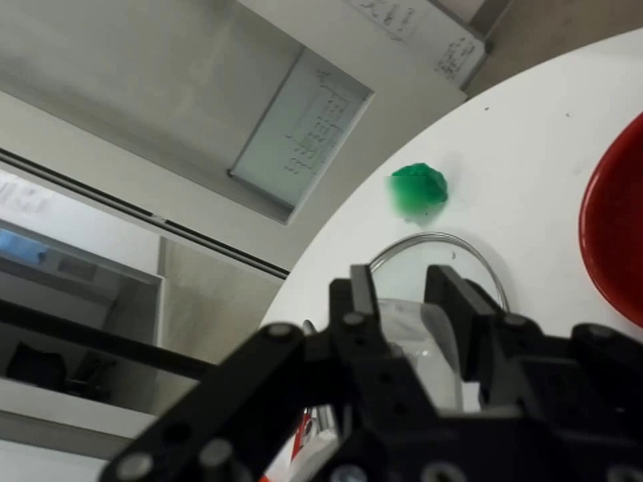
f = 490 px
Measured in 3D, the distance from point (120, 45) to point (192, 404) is one hundred sixty-six centimetres.
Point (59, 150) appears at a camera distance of one hundred fifty-nine centimetres.
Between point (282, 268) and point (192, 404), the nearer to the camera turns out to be point (192, 404).
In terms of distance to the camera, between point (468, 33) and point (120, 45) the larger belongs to point (468, 33).
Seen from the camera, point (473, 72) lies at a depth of one hundred eighty-two centimetres.
